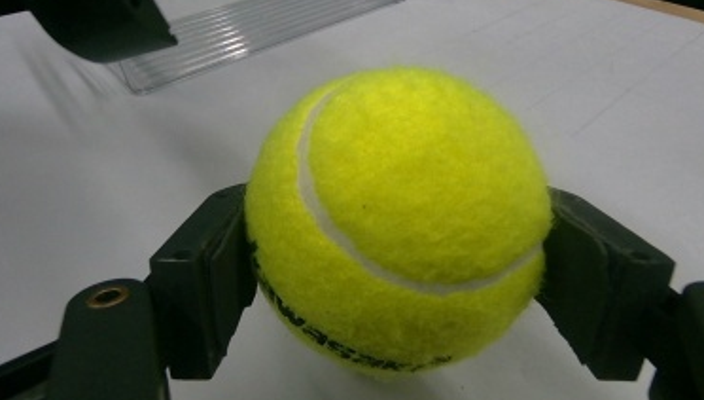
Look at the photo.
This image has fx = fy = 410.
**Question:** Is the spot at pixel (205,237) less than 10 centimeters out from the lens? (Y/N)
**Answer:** Y

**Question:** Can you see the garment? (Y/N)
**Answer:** N

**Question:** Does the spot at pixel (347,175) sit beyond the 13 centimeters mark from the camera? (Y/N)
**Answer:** N

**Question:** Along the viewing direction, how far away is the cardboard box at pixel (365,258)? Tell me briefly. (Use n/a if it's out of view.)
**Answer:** n/a

